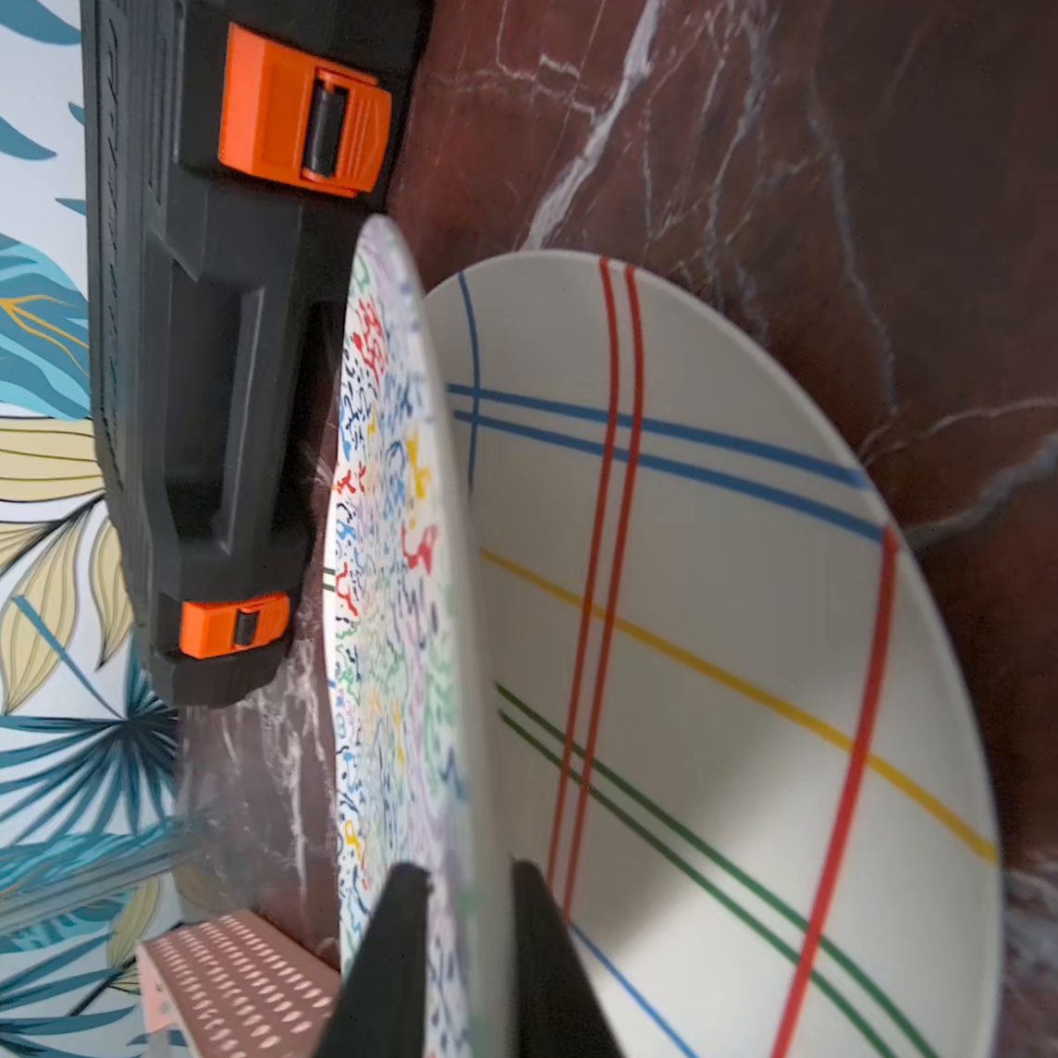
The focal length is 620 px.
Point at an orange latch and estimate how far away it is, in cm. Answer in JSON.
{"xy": [304, 113], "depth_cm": 20.2}
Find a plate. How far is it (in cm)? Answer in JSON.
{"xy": [767, 856], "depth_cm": 13.2}
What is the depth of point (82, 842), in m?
0.845
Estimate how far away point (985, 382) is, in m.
0.100
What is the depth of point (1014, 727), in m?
0.100
